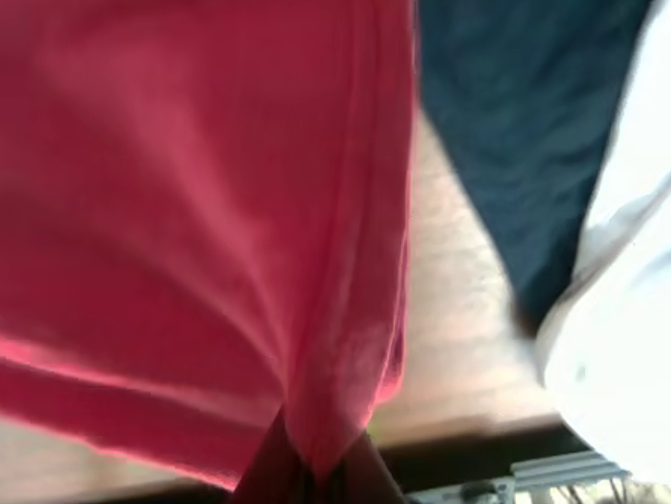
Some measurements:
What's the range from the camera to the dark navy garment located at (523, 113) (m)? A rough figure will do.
Maybe 0.17 metres.
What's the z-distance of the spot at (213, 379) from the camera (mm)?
Somewhere near 177 millimetres.
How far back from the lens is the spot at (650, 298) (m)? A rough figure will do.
Maybe 0.21 metres.
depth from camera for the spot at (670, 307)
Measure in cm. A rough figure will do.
About 21 centimetres from the camera.
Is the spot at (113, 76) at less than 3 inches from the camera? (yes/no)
no
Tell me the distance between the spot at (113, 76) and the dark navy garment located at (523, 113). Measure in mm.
My estimate is 136 millimetres.
